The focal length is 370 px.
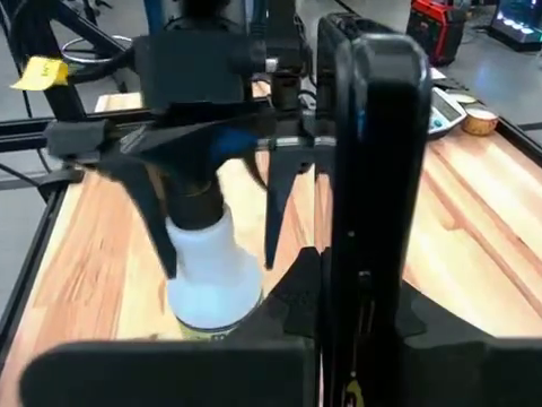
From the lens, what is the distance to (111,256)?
17.54 inches

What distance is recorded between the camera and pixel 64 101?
20.5cm

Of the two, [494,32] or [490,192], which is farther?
[494,32]

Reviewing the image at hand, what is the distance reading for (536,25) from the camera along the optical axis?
2.717 metres

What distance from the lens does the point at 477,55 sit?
9.057 feet

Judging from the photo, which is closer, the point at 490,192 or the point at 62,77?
the point at 62,77

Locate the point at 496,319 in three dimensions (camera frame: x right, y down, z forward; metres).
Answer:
(0.232, 0.119, 0.356)

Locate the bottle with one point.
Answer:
(209, 271)

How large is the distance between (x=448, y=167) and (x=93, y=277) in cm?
51.1

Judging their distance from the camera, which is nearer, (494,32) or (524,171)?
(524,171)

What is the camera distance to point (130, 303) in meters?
0.395

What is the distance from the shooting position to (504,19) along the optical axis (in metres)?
2.938

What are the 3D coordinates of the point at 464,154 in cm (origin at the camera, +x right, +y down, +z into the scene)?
(31.9, -8.1, 57.6)

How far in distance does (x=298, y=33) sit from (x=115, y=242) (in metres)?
0.402

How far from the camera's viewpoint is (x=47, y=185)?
0.545 m

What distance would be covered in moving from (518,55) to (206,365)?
11.775 ft

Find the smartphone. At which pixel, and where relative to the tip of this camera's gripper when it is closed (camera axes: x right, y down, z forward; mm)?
[376,193], offset (-4, -20, -54)

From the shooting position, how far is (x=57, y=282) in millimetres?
421

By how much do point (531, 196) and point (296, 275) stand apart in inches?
21.81
